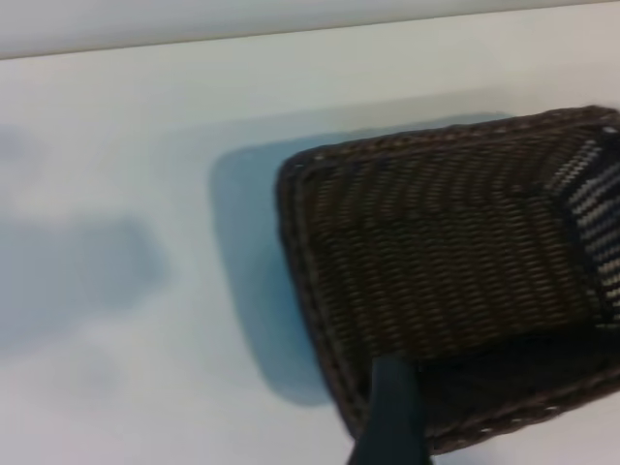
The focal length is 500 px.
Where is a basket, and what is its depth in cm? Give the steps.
Position in the image: (291, 203)
Edge pixels: (442, 128), (488, 438)
Apparent size = √((488 - 442)² + (438 - 128)²) = 313 px
True size ≈ 22.3 cm
Distance = focal length × true size / apparent size = 500 × 22.3 / 313 = 35.6 cm
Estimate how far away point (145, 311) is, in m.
0.358
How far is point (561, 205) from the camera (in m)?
0.478
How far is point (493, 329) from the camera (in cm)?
41.8
